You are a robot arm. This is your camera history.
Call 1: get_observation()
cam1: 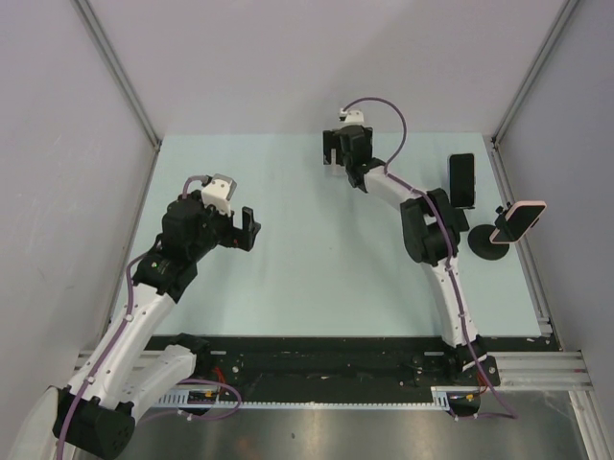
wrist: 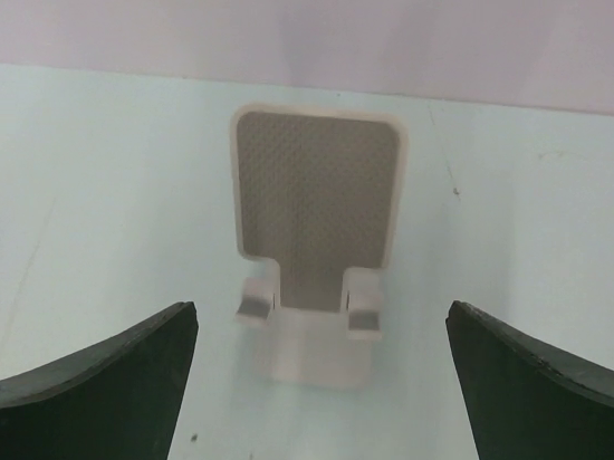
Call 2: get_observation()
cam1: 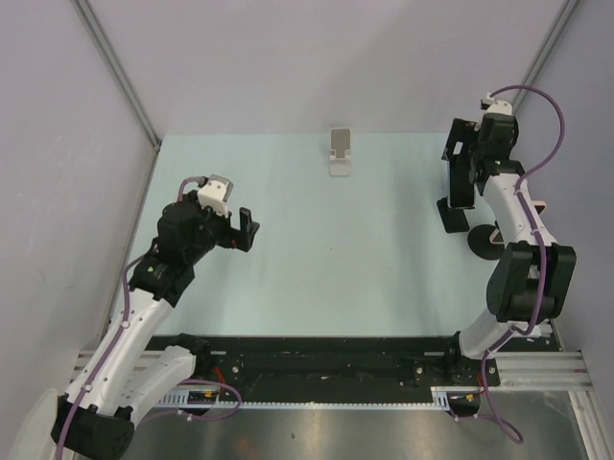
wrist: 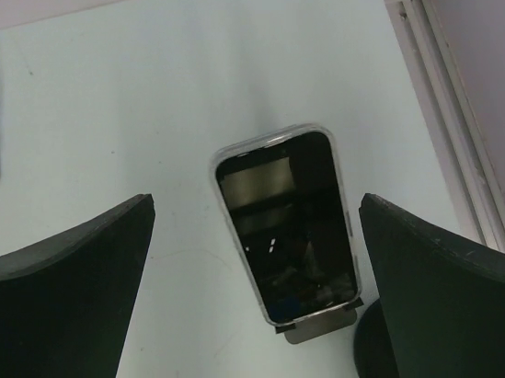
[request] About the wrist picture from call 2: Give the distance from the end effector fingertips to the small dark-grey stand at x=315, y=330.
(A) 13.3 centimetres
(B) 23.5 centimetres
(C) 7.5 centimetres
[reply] (B) 23.5 centimetres
